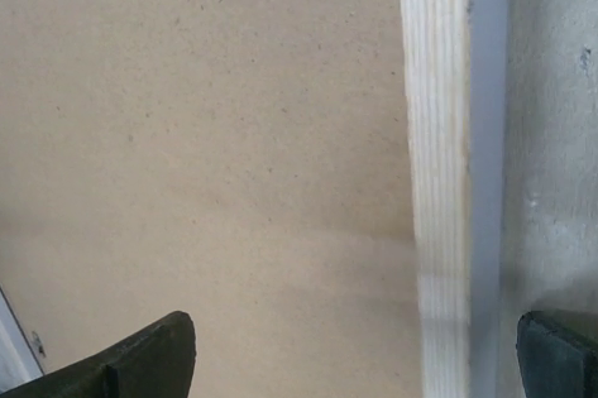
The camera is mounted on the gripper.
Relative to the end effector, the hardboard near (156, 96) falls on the left.
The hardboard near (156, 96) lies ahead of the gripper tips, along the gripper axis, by 8.3 cm.
